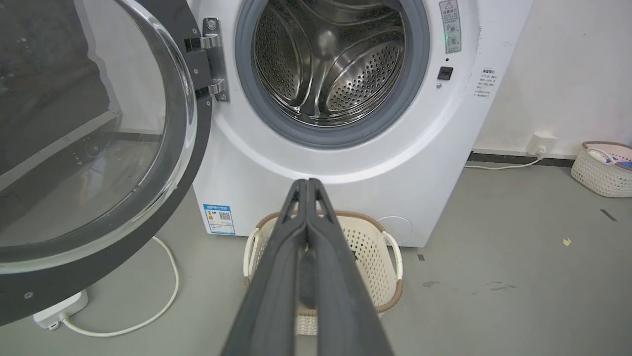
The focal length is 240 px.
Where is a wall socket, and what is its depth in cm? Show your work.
Position in the image: (543, 139)
Opposite edges: (536, 155), (547, 132)
Size in the image = sqrt((547 - 536)**2 + (155 - 132)**2) = 25 px
Physical size ~ 11.1 cm
Depth = focal length * physical size / size in the image = 240 * 11.1 / 25 = 106.6 cm
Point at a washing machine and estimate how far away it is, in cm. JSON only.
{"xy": [242, 95], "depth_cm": 45.7}
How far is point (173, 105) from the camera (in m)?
0.327
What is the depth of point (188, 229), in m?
0.709
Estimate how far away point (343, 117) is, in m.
0.508
